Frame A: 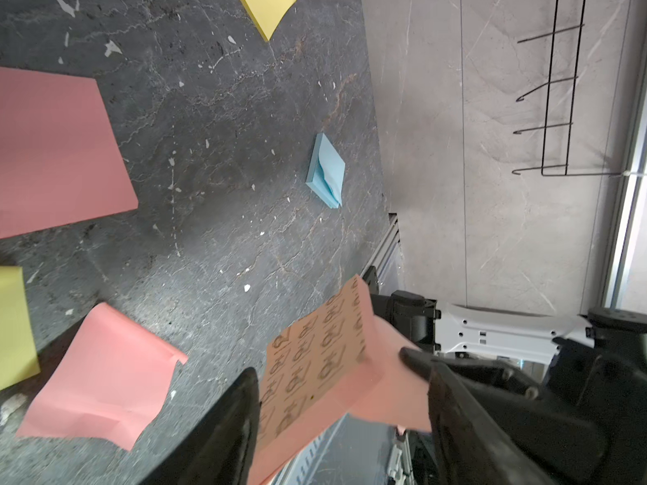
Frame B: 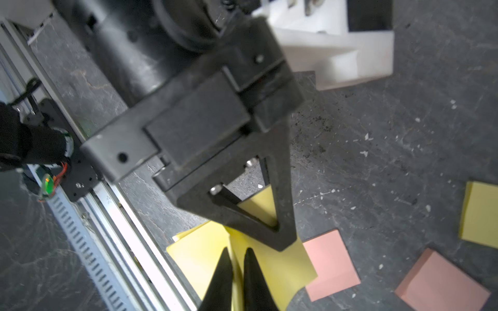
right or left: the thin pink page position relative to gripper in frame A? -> left
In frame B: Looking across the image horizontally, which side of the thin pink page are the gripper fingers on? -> left
